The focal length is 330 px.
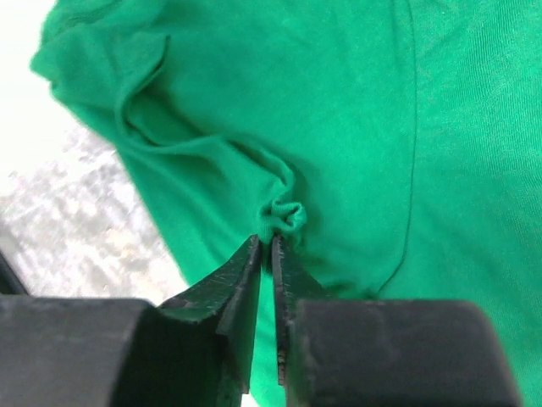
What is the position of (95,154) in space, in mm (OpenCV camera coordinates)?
(-121, -31, 220)

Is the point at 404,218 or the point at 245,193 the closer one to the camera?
the point at 404,218

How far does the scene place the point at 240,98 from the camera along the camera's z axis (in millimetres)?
163

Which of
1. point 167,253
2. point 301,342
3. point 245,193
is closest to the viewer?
point 301,342

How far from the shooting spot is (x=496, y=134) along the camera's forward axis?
0.411ft

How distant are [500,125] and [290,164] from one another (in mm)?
86

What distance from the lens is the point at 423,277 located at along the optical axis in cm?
14.1

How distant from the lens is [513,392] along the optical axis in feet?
0.094

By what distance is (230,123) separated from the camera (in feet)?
0.538

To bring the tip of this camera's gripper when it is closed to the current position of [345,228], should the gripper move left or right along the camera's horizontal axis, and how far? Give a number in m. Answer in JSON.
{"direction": "right", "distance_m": 0.036}

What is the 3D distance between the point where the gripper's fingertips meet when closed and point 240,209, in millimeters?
34

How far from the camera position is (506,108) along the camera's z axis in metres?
0.123

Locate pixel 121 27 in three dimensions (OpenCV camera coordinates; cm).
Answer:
(-8.3, -9.3, 17.5)

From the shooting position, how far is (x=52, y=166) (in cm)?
23.8

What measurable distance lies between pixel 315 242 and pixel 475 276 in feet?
0.222

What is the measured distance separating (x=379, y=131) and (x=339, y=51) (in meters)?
0.040

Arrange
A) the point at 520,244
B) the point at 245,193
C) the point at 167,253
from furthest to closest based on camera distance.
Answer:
the point at 167,253, the point at 245,193, the point at 520,244

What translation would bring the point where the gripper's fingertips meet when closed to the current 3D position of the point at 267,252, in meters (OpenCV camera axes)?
(0.001, 0.004, 0.002)

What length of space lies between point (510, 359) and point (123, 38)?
9.24 inches

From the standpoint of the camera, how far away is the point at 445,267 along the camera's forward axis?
0.453 ft

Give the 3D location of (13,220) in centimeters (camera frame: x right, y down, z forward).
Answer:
(-21.4, 1.5, 26.7)

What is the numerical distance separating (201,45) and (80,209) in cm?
14.8

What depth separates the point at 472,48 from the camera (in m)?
0.124

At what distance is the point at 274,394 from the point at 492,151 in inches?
6.66

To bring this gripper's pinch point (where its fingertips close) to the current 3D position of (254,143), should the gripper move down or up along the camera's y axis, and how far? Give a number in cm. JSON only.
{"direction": "up", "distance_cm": 4.7}

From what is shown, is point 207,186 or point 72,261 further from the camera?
point 72,261

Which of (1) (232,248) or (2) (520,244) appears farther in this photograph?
(1) (232,248)
